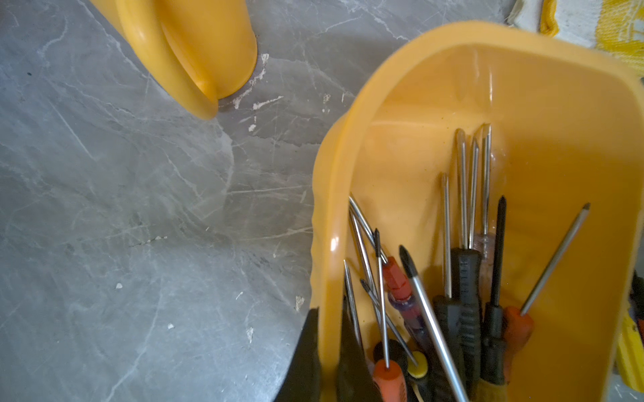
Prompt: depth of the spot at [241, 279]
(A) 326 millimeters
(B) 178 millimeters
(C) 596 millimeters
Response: B

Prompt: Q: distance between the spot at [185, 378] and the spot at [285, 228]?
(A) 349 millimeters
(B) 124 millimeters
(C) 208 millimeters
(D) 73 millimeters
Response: B

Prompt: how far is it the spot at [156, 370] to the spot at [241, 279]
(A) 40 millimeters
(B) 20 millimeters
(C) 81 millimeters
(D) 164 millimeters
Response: C

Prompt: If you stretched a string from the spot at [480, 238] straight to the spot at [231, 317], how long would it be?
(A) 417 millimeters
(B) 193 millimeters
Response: B

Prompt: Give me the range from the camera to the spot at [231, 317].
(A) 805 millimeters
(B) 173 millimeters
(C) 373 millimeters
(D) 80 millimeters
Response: B

